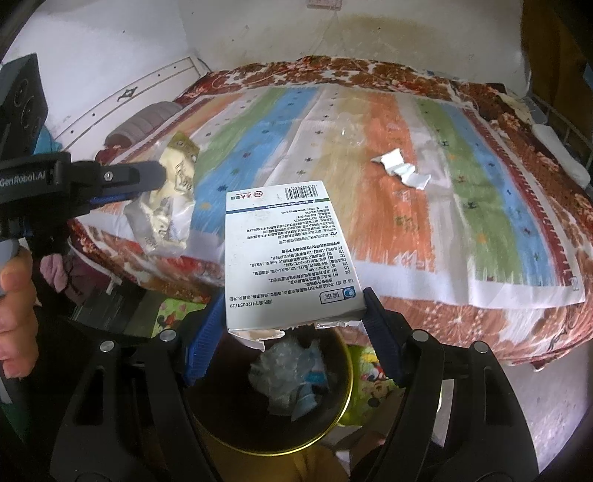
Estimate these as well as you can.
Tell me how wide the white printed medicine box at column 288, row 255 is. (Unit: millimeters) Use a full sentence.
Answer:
The span of the white printed medicine box at column 288, row 255 from edge to edge is 68 mm.
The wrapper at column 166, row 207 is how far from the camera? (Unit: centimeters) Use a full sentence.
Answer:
In camera coordinates, the wrapper at column 166, row 207 has a depth of 12.1 cm.
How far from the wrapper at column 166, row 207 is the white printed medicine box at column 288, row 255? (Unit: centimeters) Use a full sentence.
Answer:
The real-world distance between the white printed medicine box at column 288, row 255 and the wrapper at column 166, row 207 is approximately 7.9 cm.
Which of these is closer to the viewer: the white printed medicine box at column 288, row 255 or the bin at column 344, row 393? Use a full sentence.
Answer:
Out of the white printed medicine box at column 288, row 255 and the bin at column 344, row 393, closest to the camera is the white printed medicine box.
